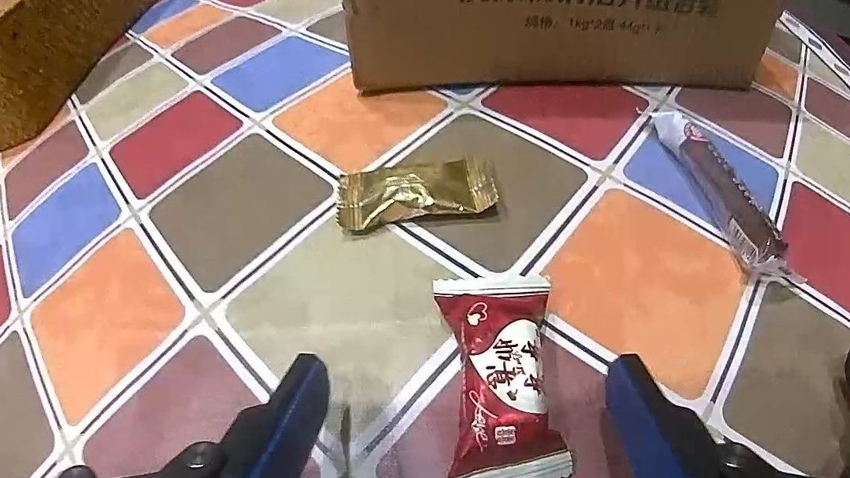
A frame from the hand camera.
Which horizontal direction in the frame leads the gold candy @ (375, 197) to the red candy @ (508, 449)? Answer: right
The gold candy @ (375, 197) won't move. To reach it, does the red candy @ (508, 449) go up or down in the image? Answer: up
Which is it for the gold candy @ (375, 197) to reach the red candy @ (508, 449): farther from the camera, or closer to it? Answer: closer
